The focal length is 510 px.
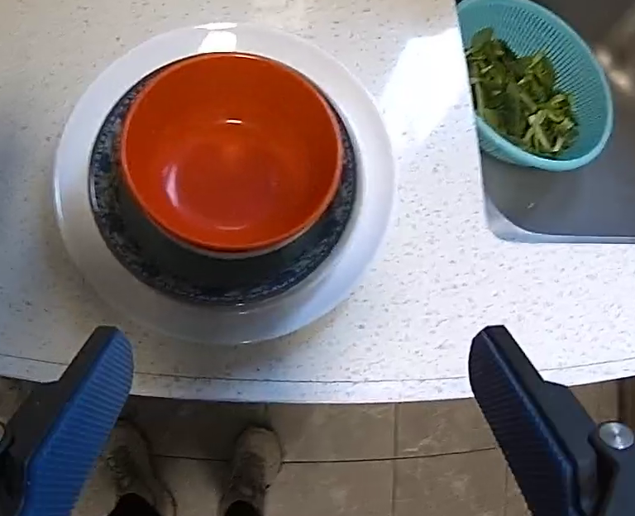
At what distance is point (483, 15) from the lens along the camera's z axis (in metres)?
0.61

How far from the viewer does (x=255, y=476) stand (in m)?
1.00

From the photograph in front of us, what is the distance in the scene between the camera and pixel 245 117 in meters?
0.28

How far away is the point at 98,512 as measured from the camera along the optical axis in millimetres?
997

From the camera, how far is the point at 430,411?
3.852 feet

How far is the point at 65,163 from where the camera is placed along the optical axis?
0.30 metres

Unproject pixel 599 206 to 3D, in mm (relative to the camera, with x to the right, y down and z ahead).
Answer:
(396, -62, 631)

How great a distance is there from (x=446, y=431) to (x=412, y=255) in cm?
96.6

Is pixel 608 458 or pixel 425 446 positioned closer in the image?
pixel 608 458

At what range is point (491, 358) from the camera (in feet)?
0.35

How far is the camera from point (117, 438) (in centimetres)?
100.7

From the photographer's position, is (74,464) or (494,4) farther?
(494,4)

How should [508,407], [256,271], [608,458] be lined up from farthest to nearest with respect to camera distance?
[256,271] → [508,407] → [608,458]

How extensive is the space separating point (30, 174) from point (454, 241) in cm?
30.6

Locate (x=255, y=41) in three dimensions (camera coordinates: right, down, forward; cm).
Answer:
(-4.5, -15.7, 34.2)

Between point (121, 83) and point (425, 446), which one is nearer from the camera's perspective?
point (121, 83)

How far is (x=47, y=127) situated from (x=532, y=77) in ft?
2.02

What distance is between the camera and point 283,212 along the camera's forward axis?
10.43 inches

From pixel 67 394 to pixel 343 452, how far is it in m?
1.13

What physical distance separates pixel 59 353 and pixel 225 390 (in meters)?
0.11

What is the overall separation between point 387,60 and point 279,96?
0.14 meters

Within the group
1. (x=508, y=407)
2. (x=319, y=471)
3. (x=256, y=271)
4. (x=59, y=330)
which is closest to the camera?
(x=508, y=407)

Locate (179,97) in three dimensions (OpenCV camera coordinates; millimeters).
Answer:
(-76, -87, 259)
